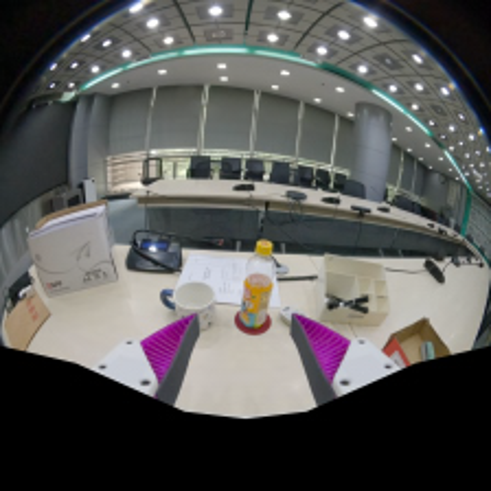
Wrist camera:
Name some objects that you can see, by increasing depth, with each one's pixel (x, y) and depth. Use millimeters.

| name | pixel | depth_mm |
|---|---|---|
| plastic drink bottle | [259, 272] | 348 |
| red coaster | [266, 325] | 433 |
| white mug | [189, 299] | 439 |
| beige organizer box | [345, 277] | 485 |
| white paper sheet | [226, 277] | 573 |
| black office chair | [354, 189] | 2924 |
| black office chair | [200, 165] | 3932 |
| black office chair | [152, 167] | 4166 |
| black office chair | [279, 172] | 4519 |
| black office chair | [255, 169] | 4773 |
| black office chair | [305, 174] | 4991 |
| black office chair | [323, 176] | 5290 |
| black office chair | [338, 180] | 5435 |

